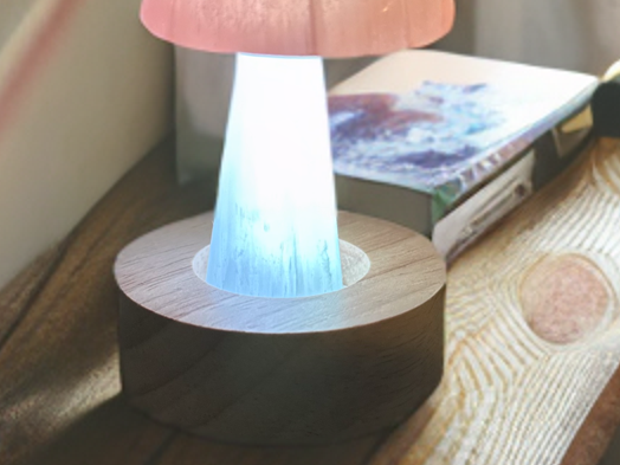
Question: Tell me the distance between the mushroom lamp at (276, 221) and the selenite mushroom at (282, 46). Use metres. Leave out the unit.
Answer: 0.071

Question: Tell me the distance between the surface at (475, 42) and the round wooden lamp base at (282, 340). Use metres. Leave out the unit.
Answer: 0.367

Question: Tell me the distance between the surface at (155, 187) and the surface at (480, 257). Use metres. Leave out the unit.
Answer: 0.136

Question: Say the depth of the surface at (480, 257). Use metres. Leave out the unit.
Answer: 0.767

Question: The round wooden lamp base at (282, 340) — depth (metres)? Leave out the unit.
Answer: 0.624

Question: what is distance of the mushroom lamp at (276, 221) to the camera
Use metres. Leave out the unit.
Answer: 0.645

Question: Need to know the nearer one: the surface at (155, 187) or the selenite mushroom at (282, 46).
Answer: selenite mushroom at (282, 46)

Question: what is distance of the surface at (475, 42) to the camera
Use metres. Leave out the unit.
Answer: 0.957

